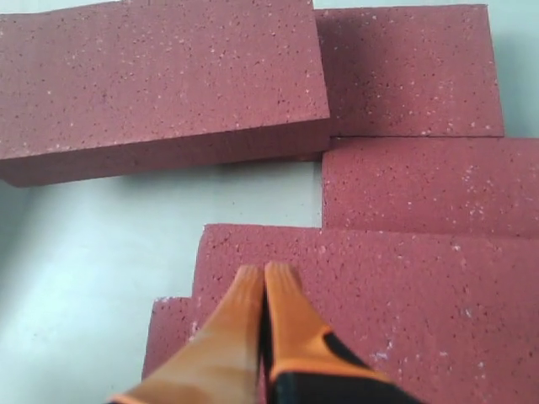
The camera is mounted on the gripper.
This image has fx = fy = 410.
The alignment correction needed for the brick at pixel [126, 87] in the gripper frame is 0.091 metres to the left and 0.035 metres up.
In the pointing direction, the distance still to close between the jaws and the brick at pixel [126, 87] is 0.182 metres.
